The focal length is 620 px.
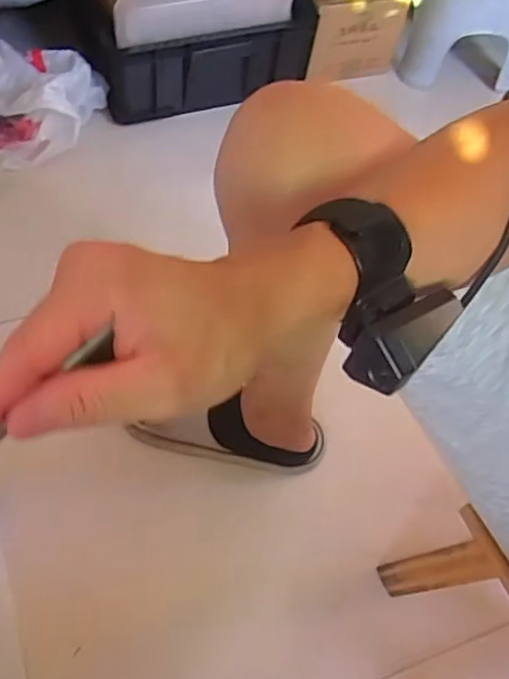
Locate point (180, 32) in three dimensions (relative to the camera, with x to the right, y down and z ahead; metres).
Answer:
(-0.131, -0.534, 1.066)

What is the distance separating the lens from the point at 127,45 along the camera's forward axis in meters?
1.043

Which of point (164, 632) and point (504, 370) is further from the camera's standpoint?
point (164, 632)

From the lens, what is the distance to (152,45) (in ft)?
3.471

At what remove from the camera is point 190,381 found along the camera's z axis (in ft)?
0.796

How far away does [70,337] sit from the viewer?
22.7cm

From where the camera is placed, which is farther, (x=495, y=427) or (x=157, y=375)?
(x=495, y=427)

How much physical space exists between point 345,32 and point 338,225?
1.072 m

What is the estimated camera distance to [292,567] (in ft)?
2.677

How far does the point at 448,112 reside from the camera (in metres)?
1.347

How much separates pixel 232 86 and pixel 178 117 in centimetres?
11.9

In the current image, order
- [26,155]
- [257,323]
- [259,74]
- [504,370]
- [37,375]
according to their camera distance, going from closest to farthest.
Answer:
[37,375] < [257,323] < [504,370] < [26,155] < [259,74]

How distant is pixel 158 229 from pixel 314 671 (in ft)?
2.743

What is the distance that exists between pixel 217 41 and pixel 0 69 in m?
0.378

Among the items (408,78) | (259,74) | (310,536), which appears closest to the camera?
(310,536)

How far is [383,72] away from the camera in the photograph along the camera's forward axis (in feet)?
4.308

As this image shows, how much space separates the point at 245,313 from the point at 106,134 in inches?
39.69

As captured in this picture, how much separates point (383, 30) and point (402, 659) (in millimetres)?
1108

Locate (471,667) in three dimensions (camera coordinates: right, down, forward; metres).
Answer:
(0.244, 0.371, 0.727)

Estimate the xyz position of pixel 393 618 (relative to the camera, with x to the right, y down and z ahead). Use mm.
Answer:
(166, 339, 772)

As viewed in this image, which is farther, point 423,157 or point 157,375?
point 423,157

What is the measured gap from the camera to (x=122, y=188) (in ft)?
3.928

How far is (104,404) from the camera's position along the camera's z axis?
230 millimetres
